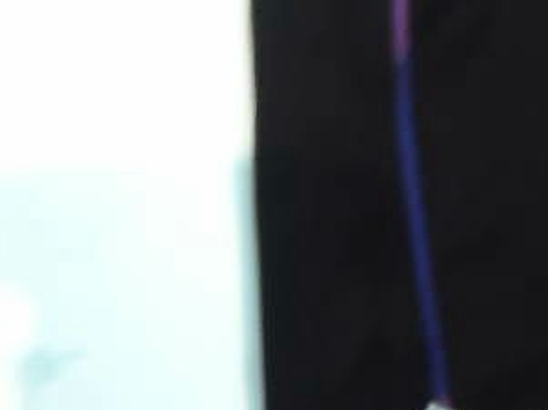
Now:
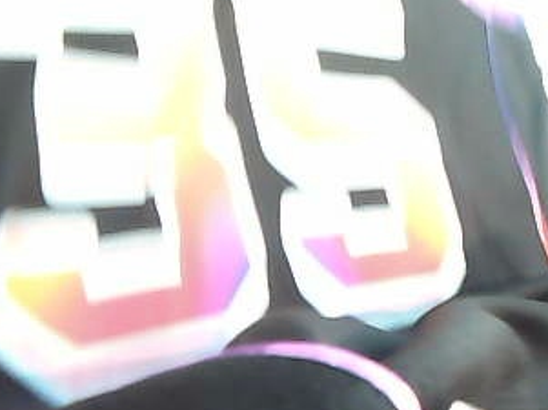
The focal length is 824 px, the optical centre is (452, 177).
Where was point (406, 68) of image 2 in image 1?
out of view
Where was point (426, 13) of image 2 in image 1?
out of view
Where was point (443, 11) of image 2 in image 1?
out of view
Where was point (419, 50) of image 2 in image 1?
out of view
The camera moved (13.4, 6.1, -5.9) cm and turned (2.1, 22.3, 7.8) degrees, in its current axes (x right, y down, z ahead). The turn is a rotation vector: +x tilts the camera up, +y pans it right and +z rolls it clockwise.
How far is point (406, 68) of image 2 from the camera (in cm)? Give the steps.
In image 1: out of view, so can't triangulate
Estimated depth ~ 43.8 cm
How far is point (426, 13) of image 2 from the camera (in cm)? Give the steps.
In image 1: out of view, so can't triangulate
Estimated depth ~ 46.1 cm
